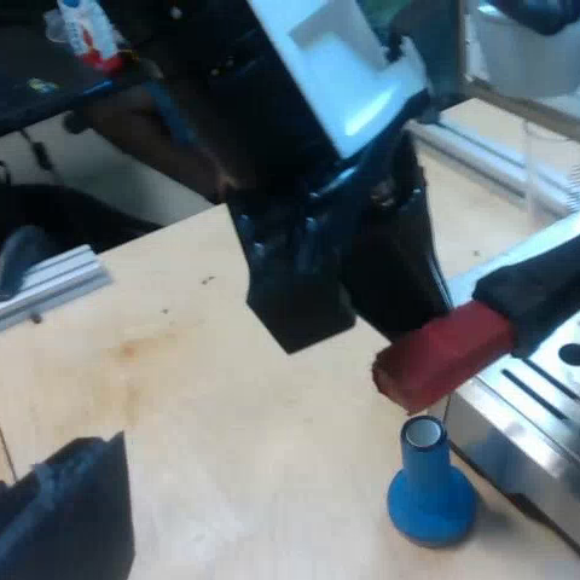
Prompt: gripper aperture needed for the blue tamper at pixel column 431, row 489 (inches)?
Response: About 1.8 inches across.

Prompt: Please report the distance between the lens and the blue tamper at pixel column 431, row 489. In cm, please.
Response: That's 39.8 centimeters.

